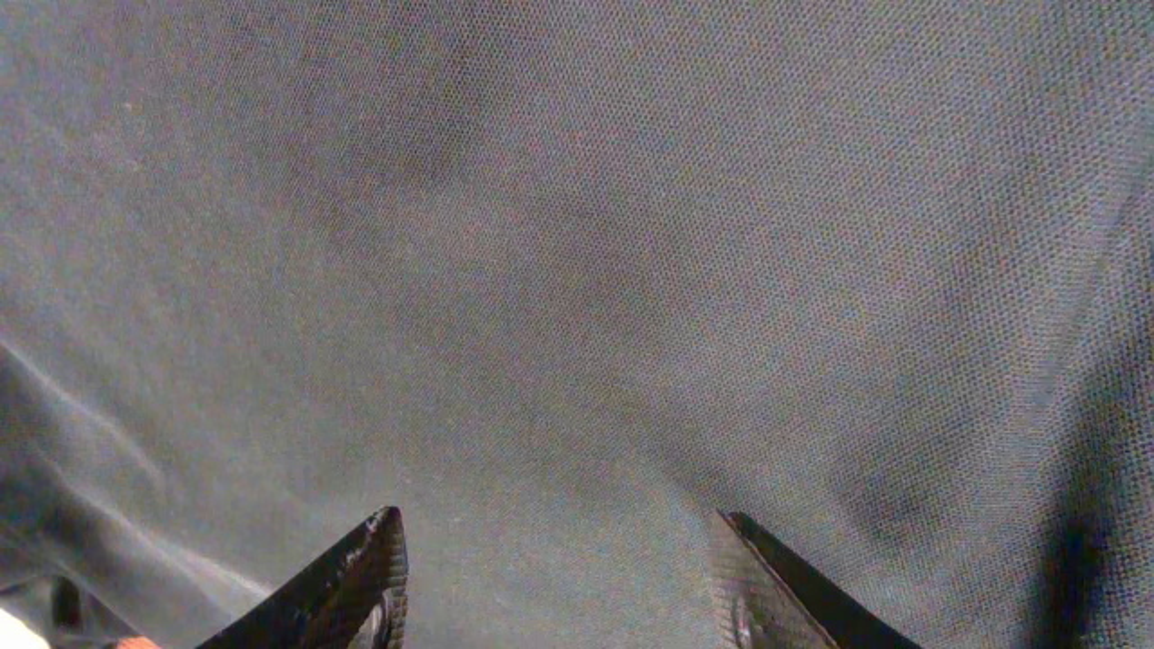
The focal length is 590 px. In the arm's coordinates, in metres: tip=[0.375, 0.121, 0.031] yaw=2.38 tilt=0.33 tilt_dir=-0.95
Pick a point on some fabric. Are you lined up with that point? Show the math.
Fabric: at (563, 273)
Going straight down, the gripper lands at: (632, 414)
Gap right in the image ≈ -0.016 m
Gap up in the image ≈ 0.032 m
Image right, in the arm's axes = (cos(yaw), sin(yaw)) = (cos(2.38), sin(2.38)) = (-0.724, 0.690)
Image up, in the arm's axes = (-sin(yaw), cos(yaw)) = (-0.690, -0.724)
Move = gap right × image right + gap up × image up = -0.016 × (-0.724, 0.690) + 0.032 × (-0.690, -0.724) = (-0.010, -0.034) m
Target = tip + move = (0.375, 0.121) + (-0.010, -0.034) = (0.365, 0.087) m
Distance to move = √((-0.010)² + (-0.034)²) = 0.035 m
Lined up (within 0.02 m)? 0.035 ≥ 0.02, so no
